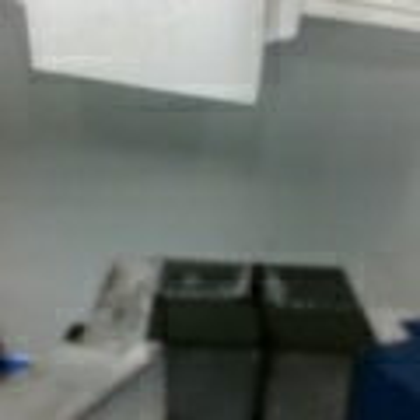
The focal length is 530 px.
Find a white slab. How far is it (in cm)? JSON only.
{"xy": [215, 47], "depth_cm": 9.5}
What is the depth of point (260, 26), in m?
0.093
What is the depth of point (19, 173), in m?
0.140
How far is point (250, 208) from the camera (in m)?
0.146
